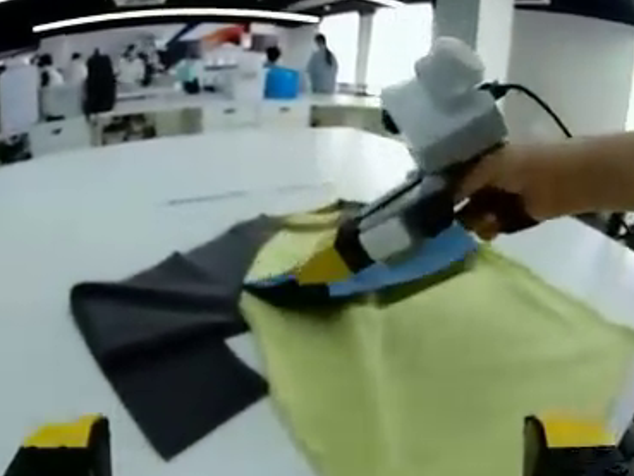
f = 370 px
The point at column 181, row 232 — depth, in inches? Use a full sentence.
The range from the camera to the point at column 181, row 232 is 17.1 in.
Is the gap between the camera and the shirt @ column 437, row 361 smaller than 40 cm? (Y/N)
Y
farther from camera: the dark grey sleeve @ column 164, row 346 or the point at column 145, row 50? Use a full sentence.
Comparing the point at column 145, row 50 and the dark grey sleeve @ column 164, row 346, the more distant object is the point at column 145, row 50.
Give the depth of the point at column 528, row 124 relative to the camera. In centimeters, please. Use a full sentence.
Along the camera's viewing axis, the point at column 528, row 124 is 392.5 cm out.
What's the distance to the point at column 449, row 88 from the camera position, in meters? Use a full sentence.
From the lens, the point at column 449, row 88 is about 0.194 m away.
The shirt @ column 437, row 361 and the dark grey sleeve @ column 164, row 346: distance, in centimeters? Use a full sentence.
A string stretched from the shirt @ column 437, row 361 to the dark grey sleeve @ column 164, row 346 would measure 21.2 cm.
